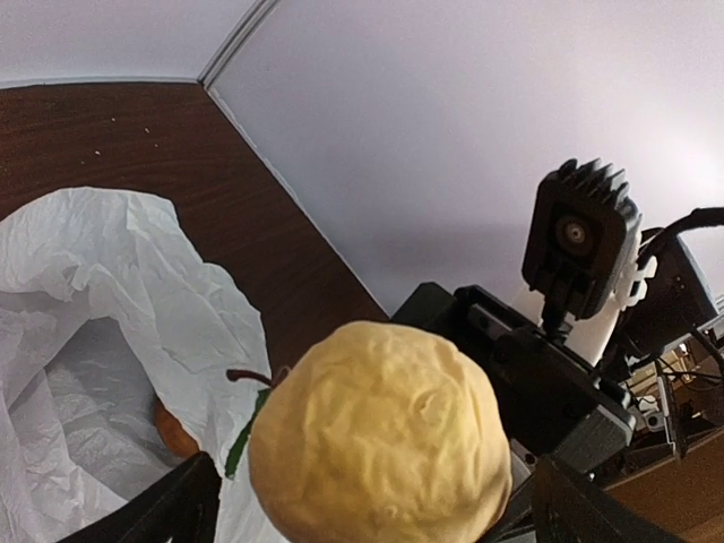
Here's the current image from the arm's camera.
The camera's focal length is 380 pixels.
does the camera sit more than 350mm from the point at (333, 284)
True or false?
true

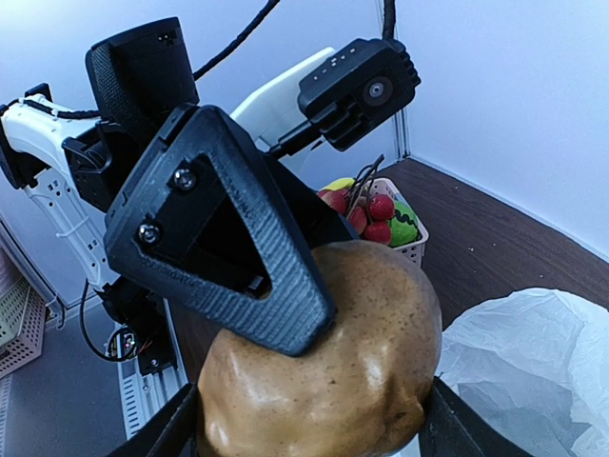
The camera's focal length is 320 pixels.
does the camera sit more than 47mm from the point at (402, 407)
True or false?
true

